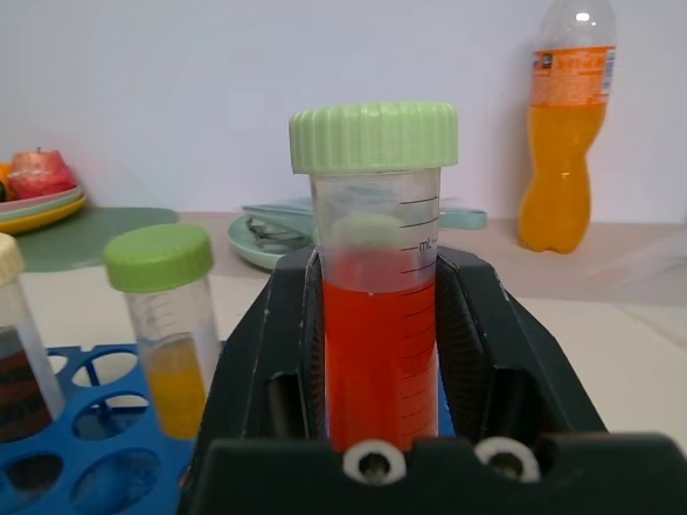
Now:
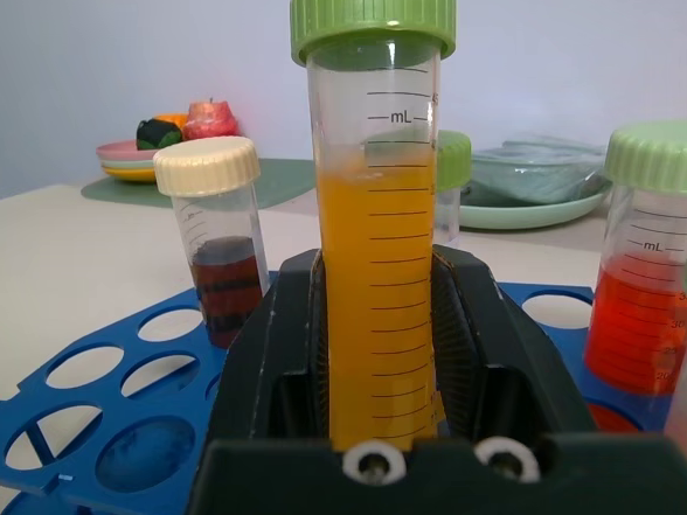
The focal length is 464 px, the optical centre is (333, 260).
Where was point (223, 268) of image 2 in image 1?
out of view
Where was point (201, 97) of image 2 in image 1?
[26, 148]
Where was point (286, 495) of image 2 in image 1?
on the gripper
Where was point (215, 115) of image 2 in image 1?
[44, 165]
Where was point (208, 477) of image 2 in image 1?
on the gripper
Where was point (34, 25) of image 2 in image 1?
out of view
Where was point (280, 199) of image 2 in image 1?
hidden
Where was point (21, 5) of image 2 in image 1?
out of view
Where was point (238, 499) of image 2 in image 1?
on the gripper
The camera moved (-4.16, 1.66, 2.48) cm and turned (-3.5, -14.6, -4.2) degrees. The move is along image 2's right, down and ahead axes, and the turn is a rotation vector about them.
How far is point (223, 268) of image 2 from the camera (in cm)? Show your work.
In image 1: out of view, so can't triangulate
Estimated depth ≈ 16.1 cm
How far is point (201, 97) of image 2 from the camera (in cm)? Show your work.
In image 1: (26, 148)
Lens distortion: small
Without the rotation = (26, 148) rotated by (3.5, 14.6, 4.2) degrees = (179, 117)
Shift in x = 179 − 201 = -22 px
Pixels from centre = 179 − 333 = -154 px
Depth = (focal length × move right − pixels from centre × move ahead) ÷ shift = (464 × (-4.16) − (-154) × 2.48) ÷ (-22) = (-1930.24 − (-381.92)) ÷ (-22) = -1548.32 ÷ (-22) = 70.4 cm
